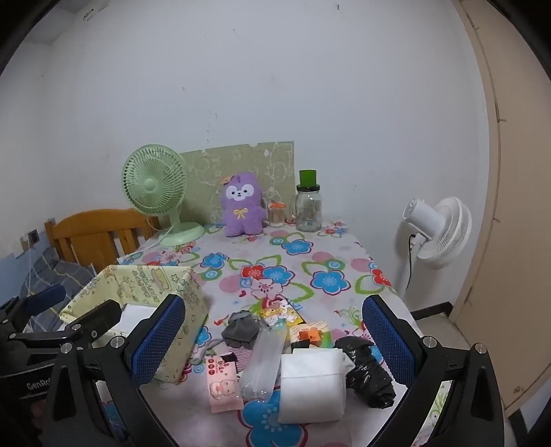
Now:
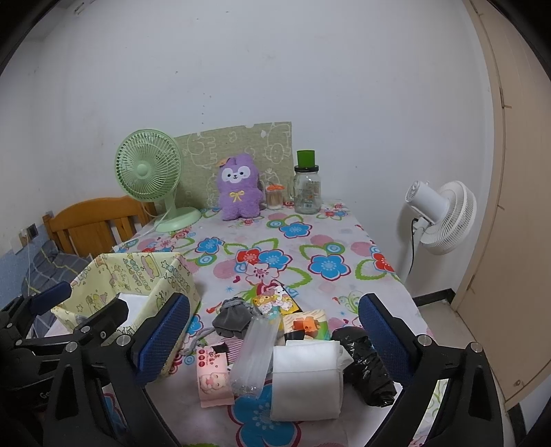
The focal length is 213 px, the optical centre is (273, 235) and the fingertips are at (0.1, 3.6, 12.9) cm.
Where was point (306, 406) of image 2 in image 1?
[312, 409]
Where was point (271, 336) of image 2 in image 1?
[279, 345]
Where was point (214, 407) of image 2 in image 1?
[224, 412]
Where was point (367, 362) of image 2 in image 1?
[367, 368]
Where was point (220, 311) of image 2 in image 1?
[228, 323]
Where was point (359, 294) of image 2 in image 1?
[358, 308]
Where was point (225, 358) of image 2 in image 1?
[234, 366]
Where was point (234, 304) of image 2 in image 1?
[242, 317]
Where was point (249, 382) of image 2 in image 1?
[259, 388]
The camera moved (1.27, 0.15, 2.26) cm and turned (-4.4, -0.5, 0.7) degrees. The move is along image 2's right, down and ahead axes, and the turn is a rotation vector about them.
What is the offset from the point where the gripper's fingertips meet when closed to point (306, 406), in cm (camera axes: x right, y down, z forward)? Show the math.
In image 1: (312, 409)
Lens distortion: too large to triangulate
Depth by eye: about 15.8 cm
Right of the camera: about 3.2 cm
Down from the camera: about 16.9 cm
From the fingertips = (right, down, depth) - fingertips = (3.2, 16.9, 15.8) - (0.1, 3.6, 12.9) = (3.1, 13.3, 2.9) cm
Would closing now pinch that exact spot? no
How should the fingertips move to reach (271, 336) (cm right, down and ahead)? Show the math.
In image 1: (279, 345)
Lens distortion: small
Corrected for the turn = (279, 345) rotated by (4.4, 0.5, -0.7) degrees = (282, 325)
Disparity in x = 282 - 271 = 11 px
Pixels from centre = 282 - 273 = 9 px
Depth = (focal length * move right - pixels from centre * move ahead) / disparity = (213 * 1.27 - 9 * 2.26) / 11 = (270.51 - 20.34) / 11 = 250.17 / 11 = 22.7 cm
Right of the camera: about -0.3 cm
Down from the camera: about 11.7 cm
From the fingertips = (right, down, depth) - fingertips = (-0.3, 11.7, 22.7) - (0.1, 3.6, 12.9) = (-0.4, 8.1, 9.8) cm
Would closing now pinch that exact spot? no
